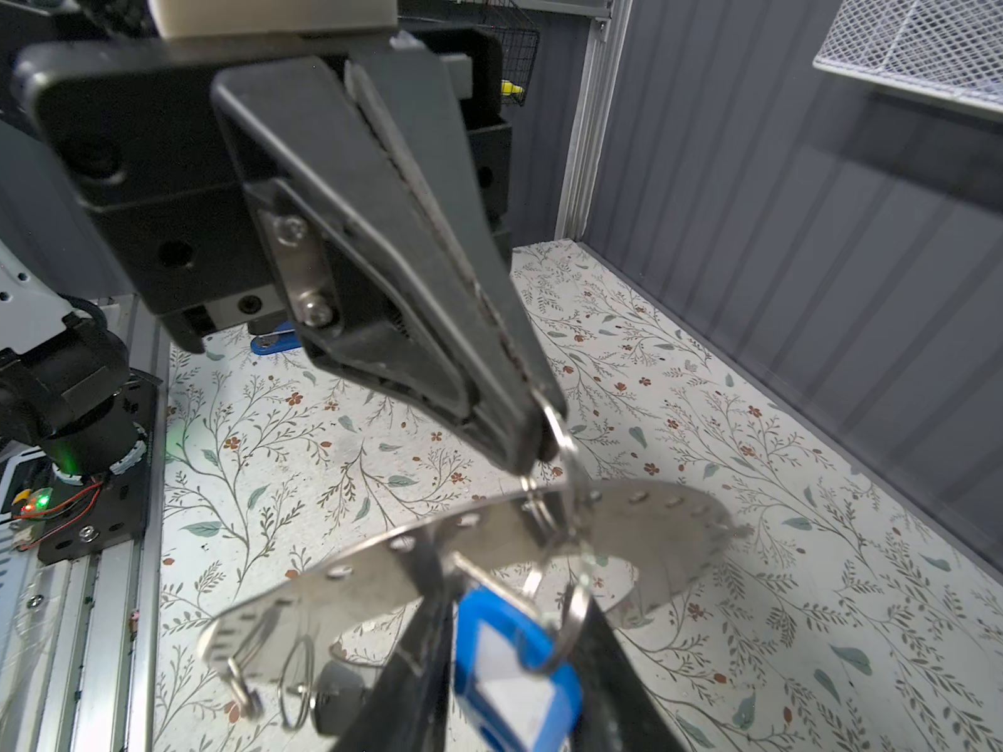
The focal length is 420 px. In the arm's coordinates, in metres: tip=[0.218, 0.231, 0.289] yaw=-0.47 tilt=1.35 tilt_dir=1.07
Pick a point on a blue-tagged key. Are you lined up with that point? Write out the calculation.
Blue-tagged key: pixel (521, 706)
Where the gripper would land if it went straight down: (505, 607)
Error right in the picture ≈ 0.000 m
Error up in the picture ≈ -0.022 m
Picture right, in the arm's axes = (cos(yaw), sin(yaw)) = (cos(-0.47), sin(-0.47)) = (0.892, -0.453)
Picture up, in the arm's axes = (-sin(yaw), cos(yaw)) = (0.453, 0.892)
Move = error right × picture right + error up × picture up = 0.000 × (0.892, -0.453) + (-0.022) × (0.453, 0.892) = (-0.010, -0.020) m
Target = tip + move = (0.218, 0.231) + (-0.010, -0.020) = (0.208, 0.211) m
Length of the move = √((-0.010)² + (-0.020)²) = 0.022 m
Lined up (within 0.02 m)? 0.022 ≥ 0.02, so no
